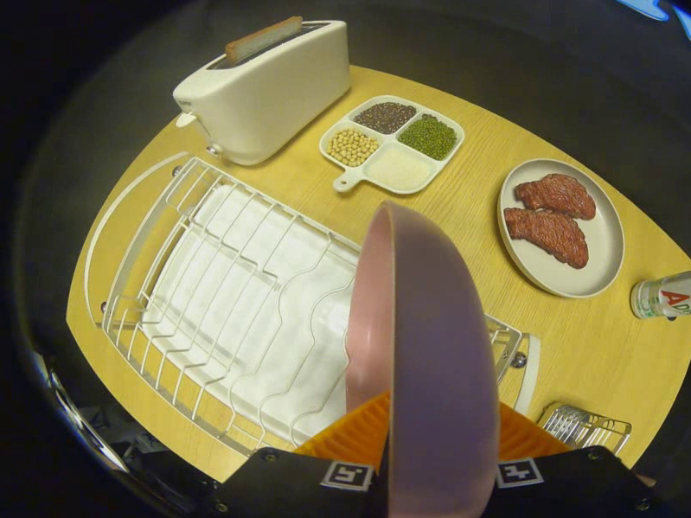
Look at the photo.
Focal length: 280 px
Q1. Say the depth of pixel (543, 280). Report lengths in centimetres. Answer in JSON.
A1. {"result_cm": 26.6}

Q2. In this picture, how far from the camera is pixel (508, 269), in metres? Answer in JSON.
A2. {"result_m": 0.283}

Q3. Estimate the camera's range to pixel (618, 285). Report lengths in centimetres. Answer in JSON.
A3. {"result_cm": 25.4}

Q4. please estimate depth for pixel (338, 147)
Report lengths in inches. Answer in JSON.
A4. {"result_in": 13.5}

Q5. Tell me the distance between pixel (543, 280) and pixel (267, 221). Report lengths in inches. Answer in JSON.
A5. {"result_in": 13.1}

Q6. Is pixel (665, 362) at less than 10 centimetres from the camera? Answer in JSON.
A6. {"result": false}

